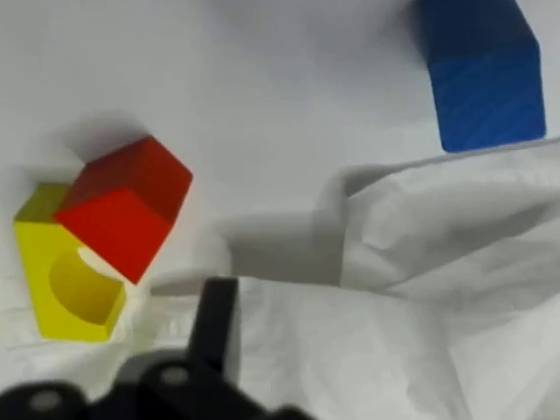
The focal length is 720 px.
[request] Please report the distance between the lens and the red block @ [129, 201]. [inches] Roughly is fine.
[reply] 10 in
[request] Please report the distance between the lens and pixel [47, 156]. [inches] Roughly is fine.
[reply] 11 in
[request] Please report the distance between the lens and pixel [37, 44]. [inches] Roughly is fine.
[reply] 10 in
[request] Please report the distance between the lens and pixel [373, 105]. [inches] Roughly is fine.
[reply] 10 in
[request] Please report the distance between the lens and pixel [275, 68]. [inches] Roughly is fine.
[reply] 10 in
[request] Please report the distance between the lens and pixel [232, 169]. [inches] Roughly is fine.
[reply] 11 in
